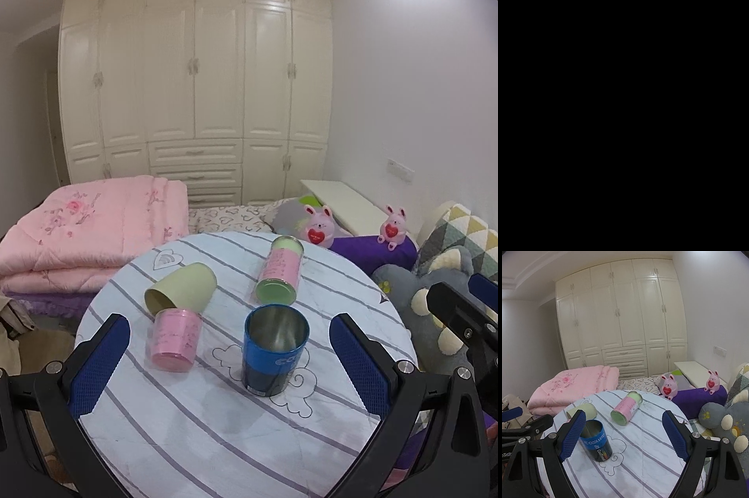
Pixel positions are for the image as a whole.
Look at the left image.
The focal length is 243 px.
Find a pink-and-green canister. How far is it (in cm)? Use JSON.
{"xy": [279, 276], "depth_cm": 36.3}
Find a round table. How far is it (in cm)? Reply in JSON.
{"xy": [194, 439], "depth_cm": 20.7}
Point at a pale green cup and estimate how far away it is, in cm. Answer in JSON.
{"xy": [180, 288], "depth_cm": 33.6}
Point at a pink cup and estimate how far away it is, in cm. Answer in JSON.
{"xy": [174, 341], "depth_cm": 27.2}
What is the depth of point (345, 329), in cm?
9.4
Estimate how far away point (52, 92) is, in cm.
221.3
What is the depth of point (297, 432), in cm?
21.1
